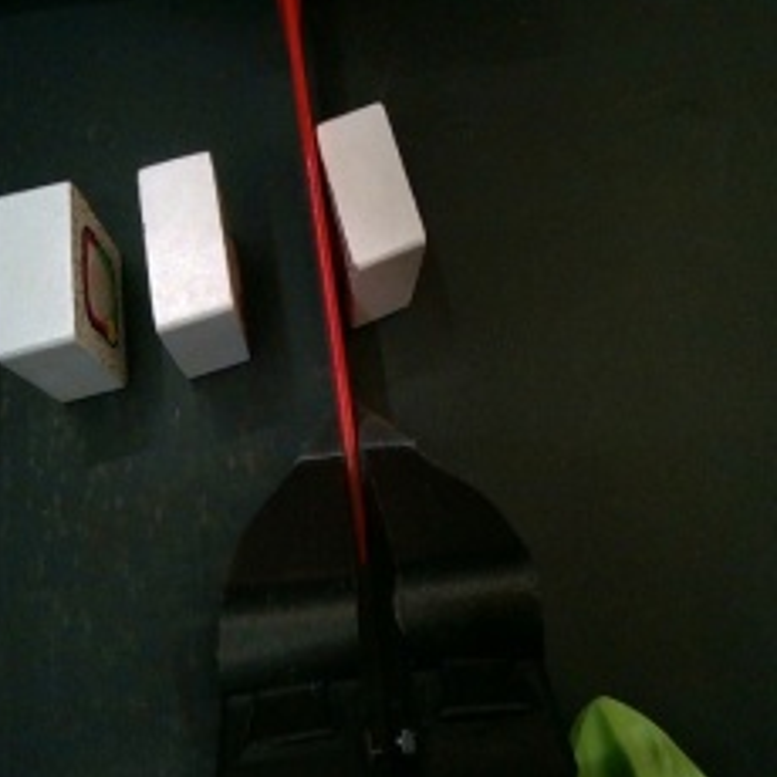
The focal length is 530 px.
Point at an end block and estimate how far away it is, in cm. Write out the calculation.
Pixel: (369, 211)
Endpoints: (336, 220), (412, 206)
Size in pixels = sqrt((412 - 336)^2 + (220 - 206)^2) = 77 px
Actual size: about 2.1 cm
Depth = focal length * actual size / size in pixels = 530 * 2.1 / 77 = 14.5 cm
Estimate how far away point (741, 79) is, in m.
0.201
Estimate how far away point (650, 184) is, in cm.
19.0
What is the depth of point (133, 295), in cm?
18.0
